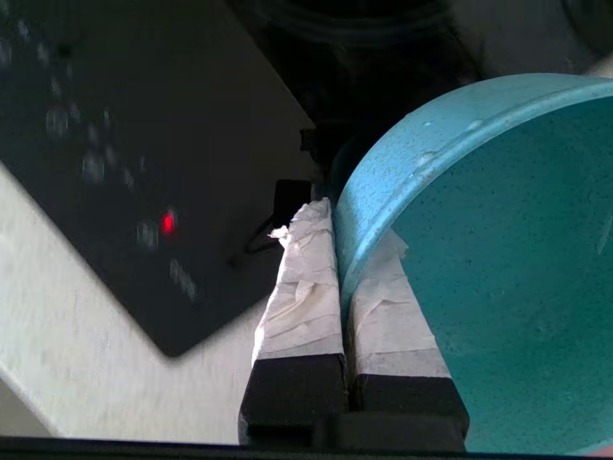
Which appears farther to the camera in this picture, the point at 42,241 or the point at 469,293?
the point at 42,241

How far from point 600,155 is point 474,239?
2.04 inches

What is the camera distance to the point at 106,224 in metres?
0.24

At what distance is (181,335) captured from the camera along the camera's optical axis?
0.26m

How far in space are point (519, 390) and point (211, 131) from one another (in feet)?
0.64

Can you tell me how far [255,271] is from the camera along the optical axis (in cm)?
24.7

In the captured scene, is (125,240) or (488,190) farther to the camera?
(125,240)

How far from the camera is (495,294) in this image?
0.602ft

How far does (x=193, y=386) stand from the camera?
27.0cm

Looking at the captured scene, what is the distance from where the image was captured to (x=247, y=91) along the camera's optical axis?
22.6 cm

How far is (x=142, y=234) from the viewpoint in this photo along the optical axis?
0.24 m

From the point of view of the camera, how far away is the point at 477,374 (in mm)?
178

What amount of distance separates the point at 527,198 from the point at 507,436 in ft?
0.30

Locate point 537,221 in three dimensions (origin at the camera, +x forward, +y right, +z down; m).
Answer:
(0.172, 0.094, -0.003)

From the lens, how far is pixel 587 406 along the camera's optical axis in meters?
0.16

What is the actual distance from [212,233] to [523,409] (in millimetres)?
175

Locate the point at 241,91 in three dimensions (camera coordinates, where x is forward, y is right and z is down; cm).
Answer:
(22.6, -3.6, -7.6)

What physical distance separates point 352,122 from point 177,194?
10.6cm

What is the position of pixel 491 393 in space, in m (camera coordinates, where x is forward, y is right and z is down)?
(0.171, 0.076, 0.067)

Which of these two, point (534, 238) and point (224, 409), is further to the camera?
point (224, 409)

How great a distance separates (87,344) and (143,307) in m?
0.05
